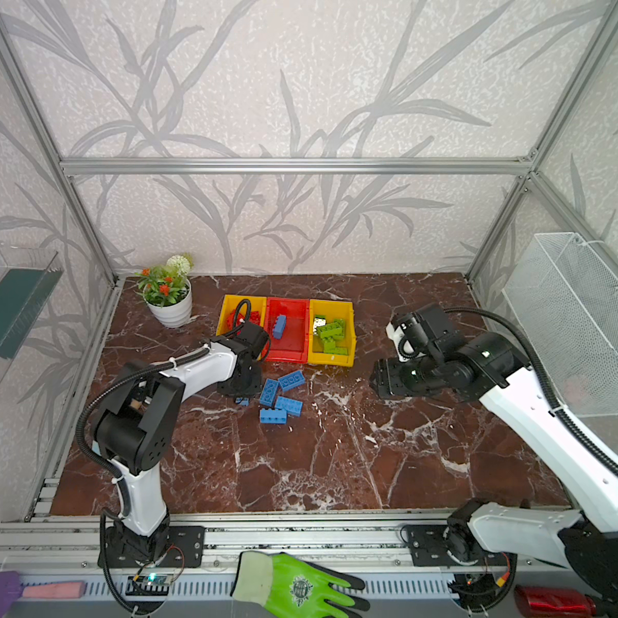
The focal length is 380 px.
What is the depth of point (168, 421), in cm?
50.6
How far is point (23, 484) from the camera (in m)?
0.852
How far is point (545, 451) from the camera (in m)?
0.448
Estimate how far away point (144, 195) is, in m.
1.045
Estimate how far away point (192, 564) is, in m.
0.729
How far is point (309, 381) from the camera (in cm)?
99.3
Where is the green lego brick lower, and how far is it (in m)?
(331, 332), 1.043 m
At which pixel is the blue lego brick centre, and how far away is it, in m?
(292, 407), 0.933 m
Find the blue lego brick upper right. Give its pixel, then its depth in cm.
(293, 380), 96.7 cm
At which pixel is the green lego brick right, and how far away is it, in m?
(330, 347), 1.028 m
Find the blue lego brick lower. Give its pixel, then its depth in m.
(268, 416), 0.904 m
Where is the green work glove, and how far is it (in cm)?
(259, 575), 71.1 cm
